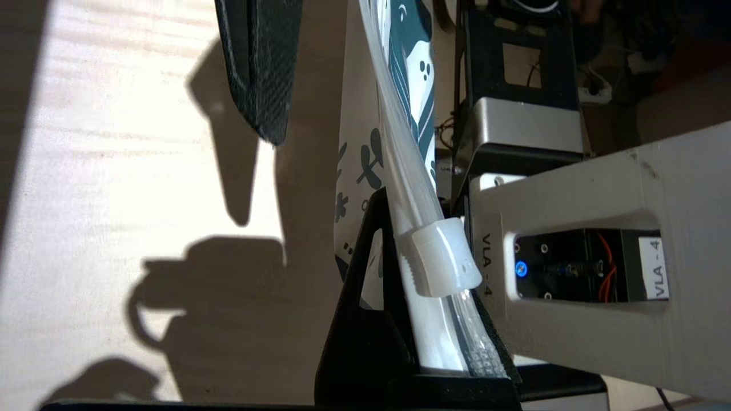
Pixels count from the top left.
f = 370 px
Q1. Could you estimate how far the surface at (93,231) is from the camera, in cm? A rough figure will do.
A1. That's 18 centimetres.

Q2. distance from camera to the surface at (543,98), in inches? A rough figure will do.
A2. The camera is 17 inches from the surface at (543,98).

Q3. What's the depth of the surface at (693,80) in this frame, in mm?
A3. The depth is 1439 millimetres.

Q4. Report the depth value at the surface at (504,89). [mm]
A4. 423 millimetres, roughly.

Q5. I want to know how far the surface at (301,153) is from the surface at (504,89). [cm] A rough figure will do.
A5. Somewhere around 30 centimetres.

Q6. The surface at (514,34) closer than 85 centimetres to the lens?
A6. yes

